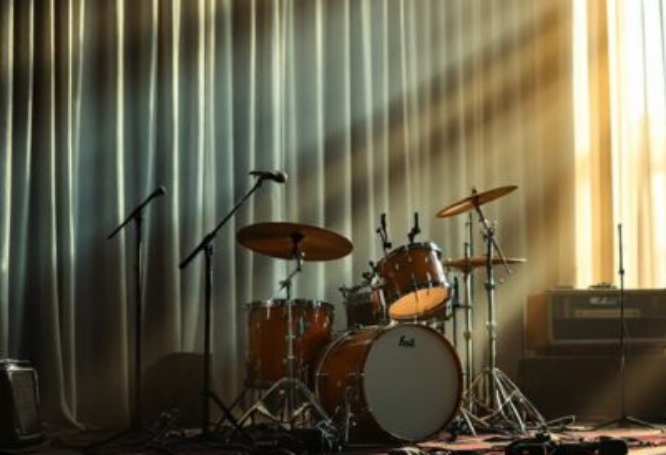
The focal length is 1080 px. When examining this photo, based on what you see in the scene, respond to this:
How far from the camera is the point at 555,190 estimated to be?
6.99m

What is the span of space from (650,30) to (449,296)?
2811mm

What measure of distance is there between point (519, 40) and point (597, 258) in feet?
4.97

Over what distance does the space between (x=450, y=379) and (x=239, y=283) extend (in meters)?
1.78

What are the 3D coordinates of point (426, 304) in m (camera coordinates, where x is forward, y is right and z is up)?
(4.61, 0.40, -0.33)

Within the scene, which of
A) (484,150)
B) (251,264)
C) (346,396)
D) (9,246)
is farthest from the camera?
(484,150)

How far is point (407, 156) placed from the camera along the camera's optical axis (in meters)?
6.69

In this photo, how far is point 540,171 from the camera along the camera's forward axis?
7054 millimetres

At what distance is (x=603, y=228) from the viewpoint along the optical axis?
22.2ft

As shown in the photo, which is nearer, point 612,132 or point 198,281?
point 198,281

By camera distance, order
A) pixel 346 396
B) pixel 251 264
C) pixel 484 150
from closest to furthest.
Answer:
pixel 346 396, pixel 251 264, pixel 484 150

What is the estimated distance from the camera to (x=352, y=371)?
4184mm

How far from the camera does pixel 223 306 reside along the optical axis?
574 centimetres

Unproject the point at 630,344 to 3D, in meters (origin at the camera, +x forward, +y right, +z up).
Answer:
(5.65, 1.55, -0.61)

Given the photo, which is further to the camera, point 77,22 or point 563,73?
point 563,73

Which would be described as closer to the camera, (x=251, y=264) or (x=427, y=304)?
(x=427, y=304)

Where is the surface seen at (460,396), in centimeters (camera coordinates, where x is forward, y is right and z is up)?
(440, 52, -69)

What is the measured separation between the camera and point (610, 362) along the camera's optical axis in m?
5.59

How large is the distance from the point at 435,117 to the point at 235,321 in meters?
2.01

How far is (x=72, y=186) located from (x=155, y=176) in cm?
50

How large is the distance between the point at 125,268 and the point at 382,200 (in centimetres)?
182

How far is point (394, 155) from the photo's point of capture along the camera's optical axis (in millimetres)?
6634

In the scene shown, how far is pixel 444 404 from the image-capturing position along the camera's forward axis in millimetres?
4374
